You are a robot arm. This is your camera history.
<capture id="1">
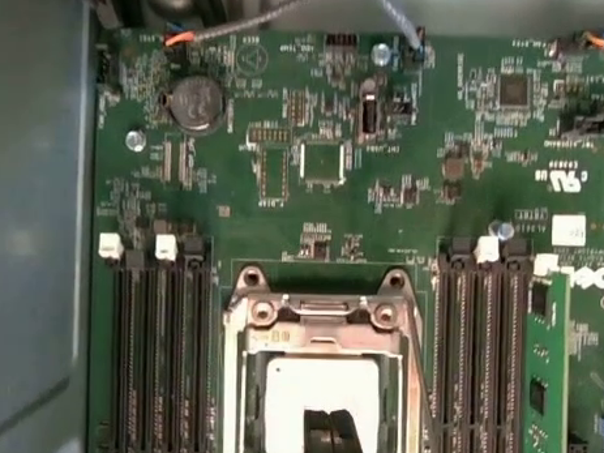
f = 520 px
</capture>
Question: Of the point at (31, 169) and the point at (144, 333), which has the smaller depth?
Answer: It looks like the point at (31, 169) is nearer.

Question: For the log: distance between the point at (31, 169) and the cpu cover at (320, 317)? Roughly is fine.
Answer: Straight line: 111 millimetres.

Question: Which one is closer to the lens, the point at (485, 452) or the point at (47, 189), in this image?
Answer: The point at (47, 189) is closer to the camera.

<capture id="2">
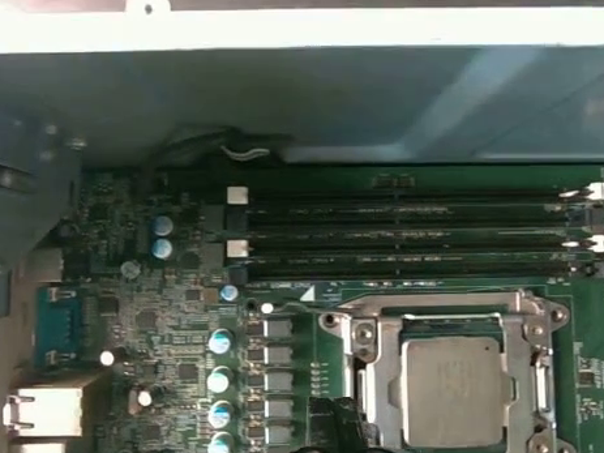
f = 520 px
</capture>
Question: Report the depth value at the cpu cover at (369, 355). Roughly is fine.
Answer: About 206 millimetres from the camera.

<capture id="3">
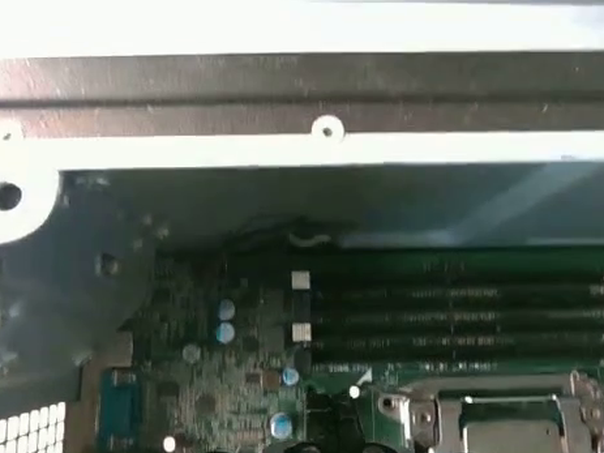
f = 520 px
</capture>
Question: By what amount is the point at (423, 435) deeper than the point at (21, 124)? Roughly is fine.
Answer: 126 millimetres.

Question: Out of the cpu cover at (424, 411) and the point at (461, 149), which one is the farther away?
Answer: The cpu cover at (424, 411) is more distant.

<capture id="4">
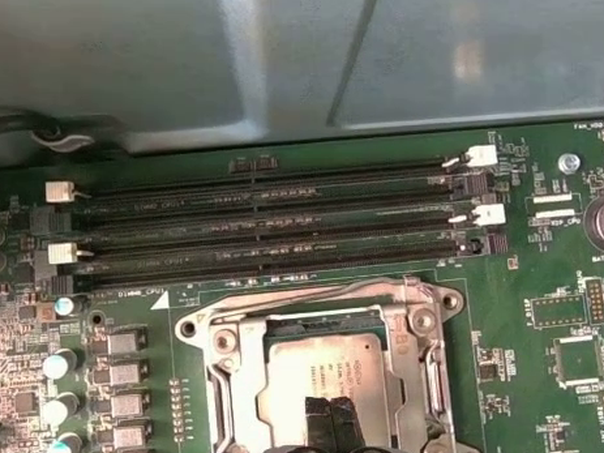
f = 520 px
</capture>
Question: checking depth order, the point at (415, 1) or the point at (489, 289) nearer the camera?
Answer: Going with the point at (415, 1).

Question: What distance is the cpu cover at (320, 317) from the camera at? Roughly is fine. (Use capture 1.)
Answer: The camera is 194 millimetres from the cpu cover at (320, 317).

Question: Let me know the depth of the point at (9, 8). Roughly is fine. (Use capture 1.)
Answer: 146 millimetres or so.

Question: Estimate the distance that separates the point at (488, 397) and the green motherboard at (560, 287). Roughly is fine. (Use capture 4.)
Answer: Around 48 millimetres.

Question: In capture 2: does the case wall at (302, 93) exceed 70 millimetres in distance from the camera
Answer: yes

